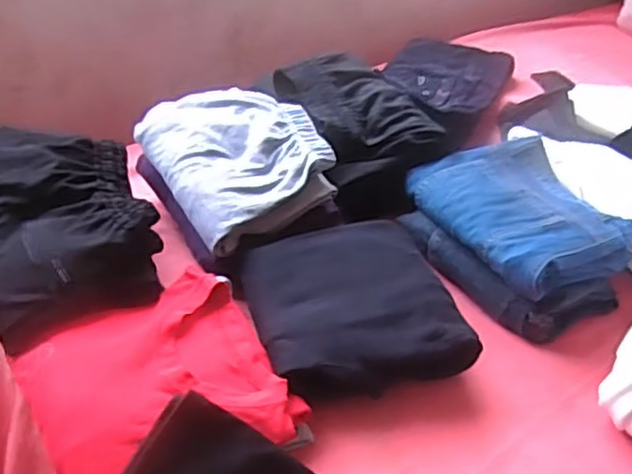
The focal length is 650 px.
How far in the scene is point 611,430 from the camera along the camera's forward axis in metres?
0.645

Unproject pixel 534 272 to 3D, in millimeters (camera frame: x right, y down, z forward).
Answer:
(230, 39, 695)

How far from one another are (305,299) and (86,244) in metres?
0.230

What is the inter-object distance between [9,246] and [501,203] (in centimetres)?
54.6

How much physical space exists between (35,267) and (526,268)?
50.2 cm

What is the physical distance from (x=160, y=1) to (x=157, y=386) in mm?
688

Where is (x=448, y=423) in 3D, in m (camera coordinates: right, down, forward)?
(0.136, 0.193, 0.654)

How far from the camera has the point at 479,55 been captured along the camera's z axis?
123.0 cm

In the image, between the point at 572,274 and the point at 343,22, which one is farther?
the point at 343,22

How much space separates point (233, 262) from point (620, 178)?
20.91 inches

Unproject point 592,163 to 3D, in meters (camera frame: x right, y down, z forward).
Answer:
(0.370, -0.094, 0.904)

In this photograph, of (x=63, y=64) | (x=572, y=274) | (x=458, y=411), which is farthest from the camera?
(x=63, y=64)

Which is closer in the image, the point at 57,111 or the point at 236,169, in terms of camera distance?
the point at 236,169

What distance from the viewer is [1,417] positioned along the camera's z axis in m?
0.705

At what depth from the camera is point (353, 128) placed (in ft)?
2.884

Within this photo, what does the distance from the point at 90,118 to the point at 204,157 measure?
1.201 feet

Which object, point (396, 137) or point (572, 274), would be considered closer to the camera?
point (572, 274)

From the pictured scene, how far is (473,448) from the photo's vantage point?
0.629 meters

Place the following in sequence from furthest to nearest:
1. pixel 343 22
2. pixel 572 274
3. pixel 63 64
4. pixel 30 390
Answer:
pixel 343 22, pixel 63 64, pixel 572 274, pixel 30 390

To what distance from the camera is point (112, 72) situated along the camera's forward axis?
3.428 feet

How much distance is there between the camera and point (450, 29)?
4.629 ft

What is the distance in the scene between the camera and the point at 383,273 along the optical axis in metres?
0.715

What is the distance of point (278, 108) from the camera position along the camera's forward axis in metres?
0.835
